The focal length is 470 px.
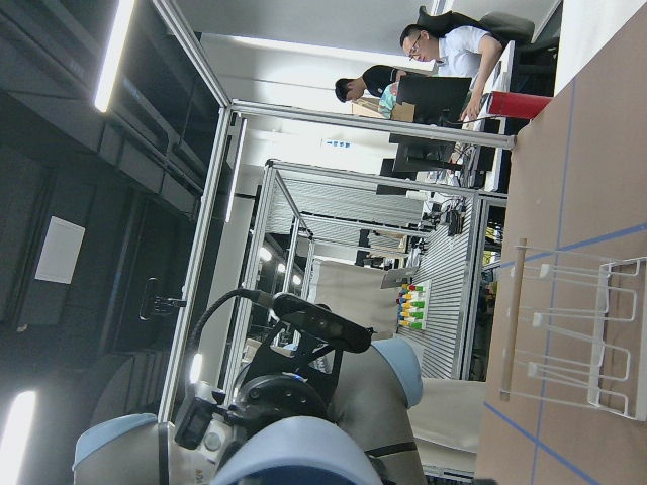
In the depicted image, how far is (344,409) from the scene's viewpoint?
0.465 metres

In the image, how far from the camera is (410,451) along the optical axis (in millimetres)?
460

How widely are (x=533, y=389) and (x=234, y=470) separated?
97.9 centimetres

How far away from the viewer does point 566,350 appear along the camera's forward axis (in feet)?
2.944

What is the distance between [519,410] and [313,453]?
103.8 centimetres

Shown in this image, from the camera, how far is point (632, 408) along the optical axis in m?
0.666

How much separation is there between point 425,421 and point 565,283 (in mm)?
977

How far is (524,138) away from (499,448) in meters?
0.850

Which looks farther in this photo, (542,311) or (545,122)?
(545,122)

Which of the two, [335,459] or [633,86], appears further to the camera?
[633,86]

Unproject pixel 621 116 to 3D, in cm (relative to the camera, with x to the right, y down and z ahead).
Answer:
(52.5, -22.0, 82.0)

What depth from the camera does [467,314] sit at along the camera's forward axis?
195.5cm

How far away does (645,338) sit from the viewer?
2.148ft

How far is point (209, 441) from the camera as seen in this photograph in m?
0.276

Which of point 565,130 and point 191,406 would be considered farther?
point 565,130

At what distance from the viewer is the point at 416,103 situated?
222.2 cm

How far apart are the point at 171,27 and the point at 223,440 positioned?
1.157 metres

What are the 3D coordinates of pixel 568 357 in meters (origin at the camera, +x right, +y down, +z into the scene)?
(0.465, 0.221, 0.883)

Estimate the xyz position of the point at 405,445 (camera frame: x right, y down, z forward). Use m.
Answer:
(0.081, 0.201, 0.459)

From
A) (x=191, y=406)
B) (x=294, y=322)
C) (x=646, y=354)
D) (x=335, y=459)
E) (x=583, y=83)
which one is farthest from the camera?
(x=583, y=83)

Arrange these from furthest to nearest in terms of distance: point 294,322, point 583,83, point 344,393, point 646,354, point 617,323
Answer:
point 583,83 > point 617,323 > point 646,354 > point 344,393 > point 294,322

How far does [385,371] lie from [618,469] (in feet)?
1.505

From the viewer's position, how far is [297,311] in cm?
37.3
